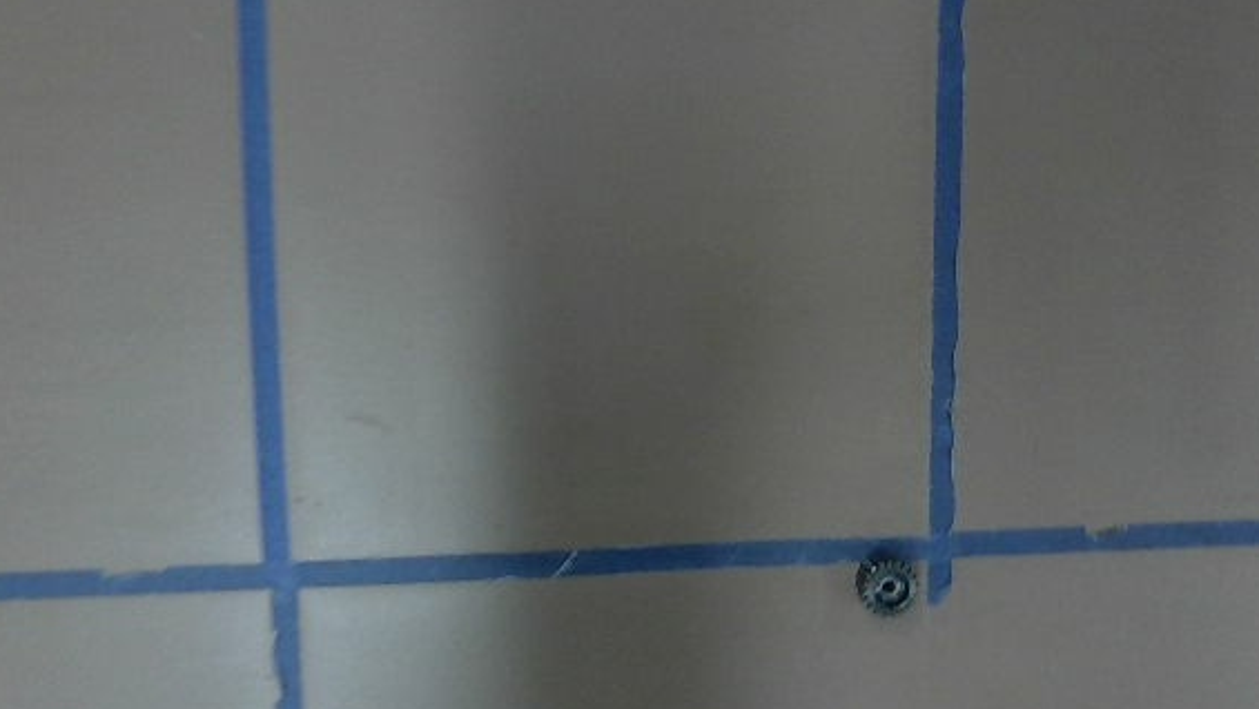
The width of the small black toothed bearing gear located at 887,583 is 2 cm.
